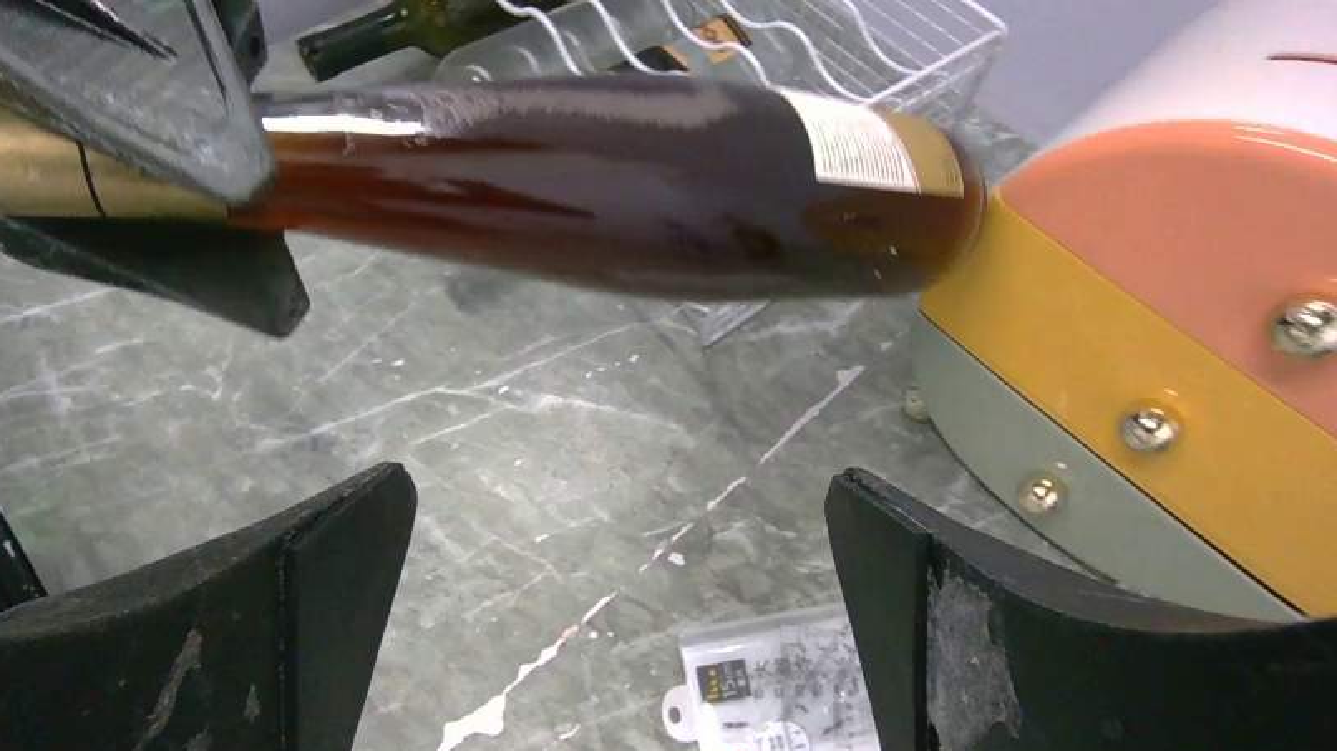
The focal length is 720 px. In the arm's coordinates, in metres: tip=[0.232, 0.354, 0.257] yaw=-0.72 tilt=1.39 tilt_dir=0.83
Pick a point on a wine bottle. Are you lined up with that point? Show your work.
Wine bottle: pixel (626, 183)
Going straight down, the gripper lands at: (602, 673)
Error right in the picture ~ 0.000 m
Error up in the picture ~ 0.091 m
Picture right, in the arm's axes = (cos(yaw), sin(yaw)) = (cos(-0.72), sin(-0.72)) = (0.752, -0.659)
Picture up, in the arm's axes = (-sin(yaw), cos(yaw)) = (0.659, 0.752)
Move = error right * picture right + error up * picture up = 0.000 * (0.752, -0.659) + 0.091 * (0.659, 0.752) = (0.060, 0.068) m
New position = tip + move = (0.232, 0.354) + (0.060, 0.068) = (0.292, 0.422) m
Length of the move = sqrt(0.060**2 + 0.068**2) = 0.091 m
Lined up (within 0.02 m)? 0.091 >= 0.02, so no
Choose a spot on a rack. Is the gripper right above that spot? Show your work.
Rack: pixel (889, 53)
Going straight down, the gripper lands at: (602, 673)
Error right in the picture ~ 0.168 m
Error up in the picture ~ 0.351 m
Picture right, in the arm's axes = (cos(yaw), sin(yaw)) = (cos(-0.72), sin(-0.72)) = (0.752, -0.659)
Picture up, in the arm's axes = (-sin(yaw), cos(yaw)) = (0.659, 0.752)
Move = error right * picture right + error up * picture up = 0.168 * (0.752, -0.659) + 0.351 * (0.659, 0.752) = (0.358, 0.153) m
New position = tip + move = (0.232, 0.354) + (0.358, 0.153) = (0.590, 0.507) m
Length of the move = sqrt(0.358**2 + 0.153**2) = 0.389 m
Lined up (within 0.02 m)? 0.389 >= 0.02, so no
